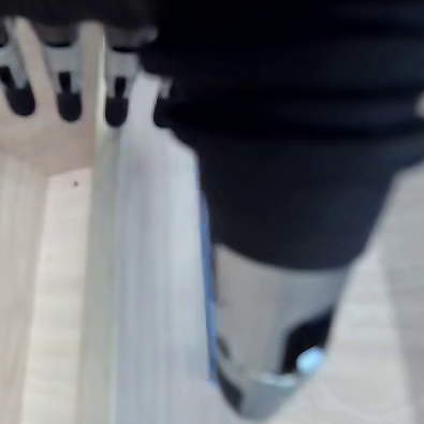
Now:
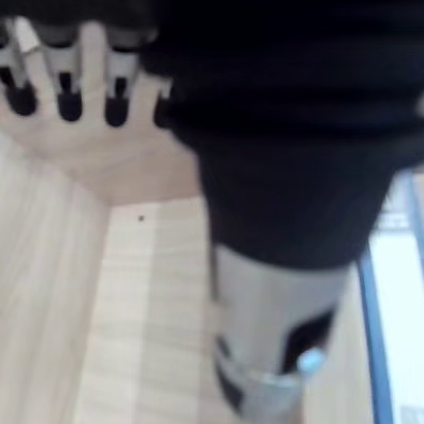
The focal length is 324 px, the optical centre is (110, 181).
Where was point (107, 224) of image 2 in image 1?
[46, 193]
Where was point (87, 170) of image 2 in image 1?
[15, 141]
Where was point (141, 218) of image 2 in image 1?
[75, 183]
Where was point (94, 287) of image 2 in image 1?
[37, 251]
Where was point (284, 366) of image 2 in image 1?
on the gripper
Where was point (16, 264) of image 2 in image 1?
out of view
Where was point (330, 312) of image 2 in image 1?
on the gripper
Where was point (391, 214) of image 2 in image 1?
hidden
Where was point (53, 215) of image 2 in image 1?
out of view
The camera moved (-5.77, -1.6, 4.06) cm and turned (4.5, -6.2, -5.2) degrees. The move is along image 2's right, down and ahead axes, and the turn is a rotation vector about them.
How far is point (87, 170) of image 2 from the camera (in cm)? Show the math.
In image 1: (15, 141)
Lens distortion: small
With the camera's turn undone = (15, 141) rotated by (-4.5, 6.2, 5.2) degrees = (55, 161)
Disparity in x = 55 - 87 = -32 px
Pixels from centre = 55 - 110 = -55 px
Depth = (focal length * move right - pixels from centre * move ahead) / disparity = (324 * (-5.77) - (-55) * 4.06) / (-32) = (-1869.48 - (-223.3)) / (-32) = -1646.18 / (-32) = 51.4 cm
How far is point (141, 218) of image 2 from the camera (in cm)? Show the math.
In image 1: (75, 183)
Lens distortion: small
With the camera's turn undone = (75, 183) rotated by (-4.5, 6.2, 5.2) degrees = (109, 207)
Disparity in x = 109 - 141 = -32 px
Pixels from centre = 109 - 110 = -1 px
Depth = (focal length * move right - pixels from centre * move ahead) / disparity = (324 * (-5.77) - (-1) * 4.06) / (-32) = (-1869.48 - (-4.06)) / (-32) = -1865.42 / (-32) = 58.3 cm
